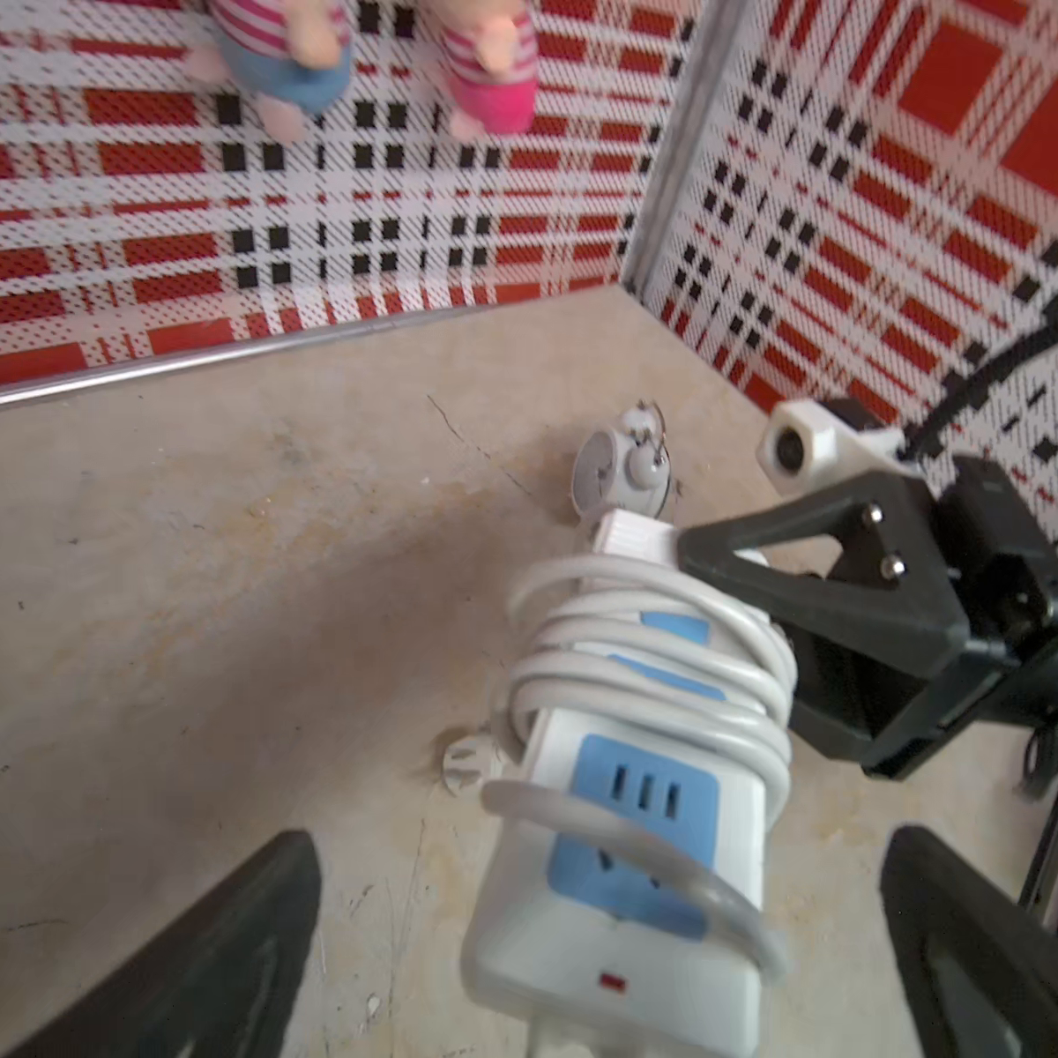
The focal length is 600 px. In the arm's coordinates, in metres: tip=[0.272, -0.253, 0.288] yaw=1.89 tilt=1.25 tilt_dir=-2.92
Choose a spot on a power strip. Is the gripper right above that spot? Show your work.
Power strip: at (592, 957)
Where the gripper would land: (554, 908)
Error right in the image ≈ 0.007 m
Error up in the image ≈ -0.008 m
Image right, in the arm's axes = (cos(yaw), sin(yaw)) = (cos(1.89), sin(1.89)) = (-0.314, 0.949)
Image up, in the arm's axes = (-sin(yaw), cos(yaw)) = (-0.949, -0.314)
Move = error right × image right + error up × image up = 0.007 × (-0.314, 0.949) + (-0.008) × (-0.949, -0.314) = (0.005, 0.009) m
Target = tip + move = (0.272, -0.253) + (0.005, 0.009) = (0.277, -0.244) m
Distance to move = √(0.005² + 0.009²) = 0.010 m
Lined up (within 0.02 m)? 0.010 < 0.02, so yes
